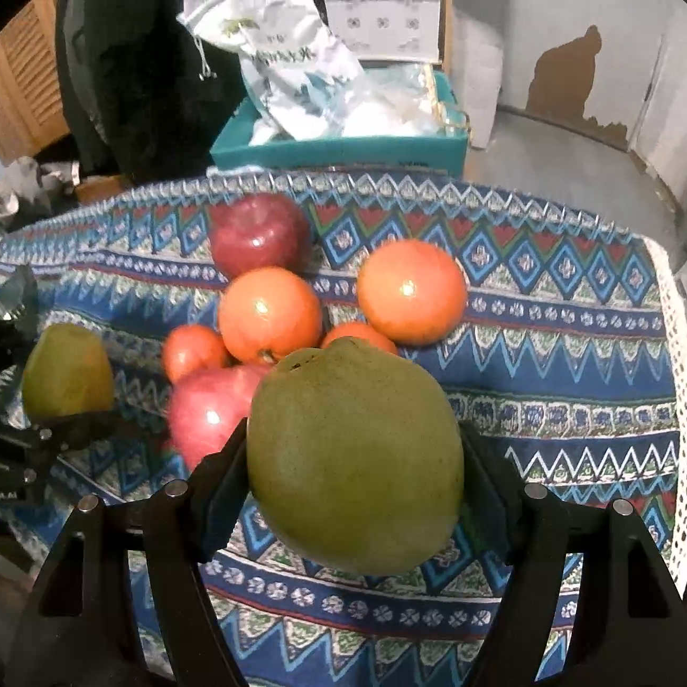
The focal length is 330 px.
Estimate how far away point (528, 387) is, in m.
0.19
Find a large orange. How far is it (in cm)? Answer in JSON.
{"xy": [412, 289], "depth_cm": 16.9}
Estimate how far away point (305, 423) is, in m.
0.07
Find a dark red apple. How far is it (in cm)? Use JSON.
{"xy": [262, 230], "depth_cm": 18.7}
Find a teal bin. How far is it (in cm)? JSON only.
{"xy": [442, 154], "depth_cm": 35.1}
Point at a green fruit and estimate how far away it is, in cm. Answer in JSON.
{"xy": [356, 454], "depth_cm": 7.1}
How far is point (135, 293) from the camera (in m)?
0.24
